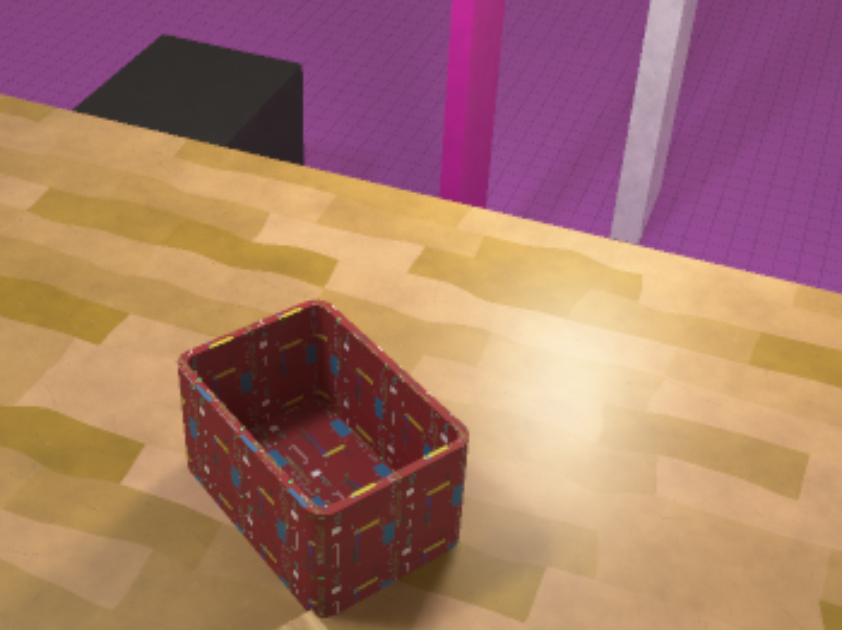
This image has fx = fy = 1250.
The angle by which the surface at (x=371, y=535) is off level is 90 deg.
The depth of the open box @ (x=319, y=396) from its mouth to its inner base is 11.8 centimeters.
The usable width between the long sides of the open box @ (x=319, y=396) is 14.3 centimeters.
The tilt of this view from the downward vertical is 51 deg.
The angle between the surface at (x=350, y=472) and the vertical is 90 deg.
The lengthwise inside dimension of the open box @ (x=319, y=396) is 21.5 centimeters.
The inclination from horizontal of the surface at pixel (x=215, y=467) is 90 deg.
